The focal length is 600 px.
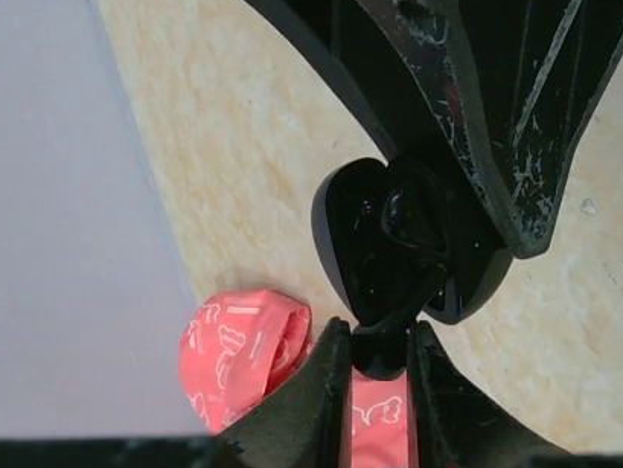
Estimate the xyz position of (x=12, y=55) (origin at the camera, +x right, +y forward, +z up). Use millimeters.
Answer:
(-308, 662, 185)

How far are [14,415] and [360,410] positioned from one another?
404 mm

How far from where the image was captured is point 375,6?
0.10 metres

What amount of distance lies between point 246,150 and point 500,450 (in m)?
0.51

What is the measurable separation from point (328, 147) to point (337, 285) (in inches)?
12.67

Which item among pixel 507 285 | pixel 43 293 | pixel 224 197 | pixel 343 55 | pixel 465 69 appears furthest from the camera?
pixel 43 293

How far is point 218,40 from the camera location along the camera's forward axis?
53.9cm

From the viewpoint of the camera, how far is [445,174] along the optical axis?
0.433ft

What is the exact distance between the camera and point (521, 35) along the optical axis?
0.379ft

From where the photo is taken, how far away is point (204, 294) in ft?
2.39

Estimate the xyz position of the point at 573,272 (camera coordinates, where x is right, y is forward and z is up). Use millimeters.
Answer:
(151, 327, -22)

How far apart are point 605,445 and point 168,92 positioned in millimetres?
521

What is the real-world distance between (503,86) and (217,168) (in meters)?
0.51

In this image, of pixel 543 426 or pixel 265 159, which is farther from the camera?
pixel 265 159

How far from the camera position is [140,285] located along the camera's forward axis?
28.66 inches

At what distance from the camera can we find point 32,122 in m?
0.67

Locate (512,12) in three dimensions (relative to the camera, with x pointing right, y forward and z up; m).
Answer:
(0.039, 0.112, 0.042)

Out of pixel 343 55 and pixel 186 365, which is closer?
pixel 343 55

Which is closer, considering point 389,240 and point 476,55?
point 476,55

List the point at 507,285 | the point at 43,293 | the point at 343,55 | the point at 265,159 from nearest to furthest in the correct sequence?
the point at 343,55 < the point at 507,285 < the point at 265,159 < the point at 43,293

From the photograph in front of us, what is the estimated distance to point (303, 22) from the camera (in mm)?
121

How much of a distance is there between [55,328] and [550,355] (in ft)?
1.73

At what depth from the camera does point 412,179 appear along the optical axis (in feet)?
0.44
